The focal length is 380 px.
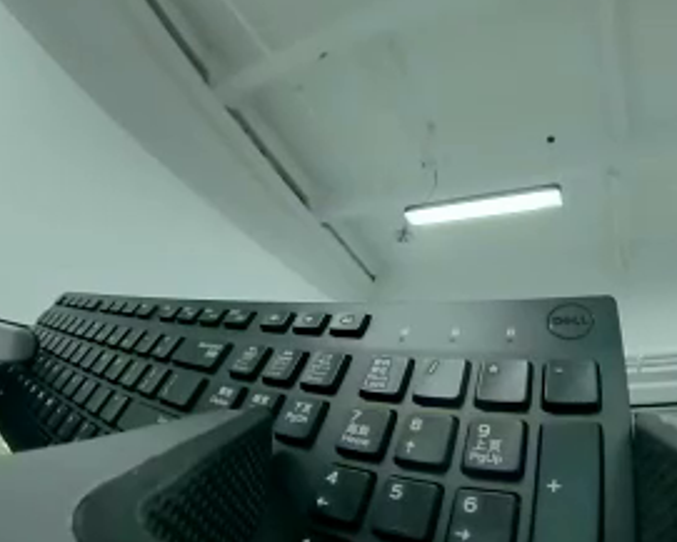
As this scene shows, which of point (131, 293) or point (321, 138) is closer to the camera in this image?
point (131, 293)

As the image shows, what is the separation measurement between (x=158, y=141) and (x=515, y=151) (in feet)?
8.828

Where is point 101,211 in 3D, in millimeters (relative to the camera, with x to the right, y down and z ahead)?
(-1459, -330, 2224)

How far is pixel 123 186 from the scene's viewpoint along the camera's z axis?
7.737 feet

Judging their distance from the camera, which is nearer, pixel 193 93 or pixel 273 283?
pixel 193 93

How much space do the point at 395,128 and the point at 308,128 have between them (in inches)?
32.05

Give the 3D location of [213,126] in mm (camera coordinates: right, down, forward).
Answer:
(-1063, -1156, 3019)

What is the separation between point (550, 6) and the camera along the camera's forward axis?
1.665m

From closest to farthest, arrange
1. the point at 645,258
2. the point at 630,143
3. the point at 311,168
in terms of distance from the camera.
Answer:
1. the point at 630,143
2. the point at 645,258
3. the point at 311,168

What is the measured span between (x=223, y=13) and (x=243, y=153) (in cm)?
114.8

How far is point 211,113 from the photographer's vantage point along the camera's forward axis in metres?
2.979

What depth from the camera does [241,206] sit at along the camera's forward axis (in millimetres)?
3197

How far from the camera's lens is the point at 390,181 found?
346.7 cm

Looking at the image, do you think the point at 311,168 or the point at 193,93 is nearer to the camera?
the point at 193,93

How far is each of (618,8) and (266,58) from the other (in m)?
2.406

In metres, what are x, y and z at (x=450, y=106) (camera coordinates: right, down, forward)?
(0.799, -1.234, 2.551)

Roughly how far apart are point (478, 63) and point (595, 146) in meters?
1.100

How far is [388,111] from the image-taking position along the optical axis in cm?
280.2

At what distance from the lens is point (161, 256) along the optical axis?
2540mm

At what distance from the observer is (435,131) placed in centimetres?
280.0

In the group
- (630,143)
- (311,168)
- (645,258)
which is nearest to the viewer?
(630,143)

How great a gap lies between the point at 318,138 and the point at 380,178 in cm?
68.6

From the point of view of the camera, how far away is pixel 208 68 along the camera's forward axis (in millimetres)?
2924
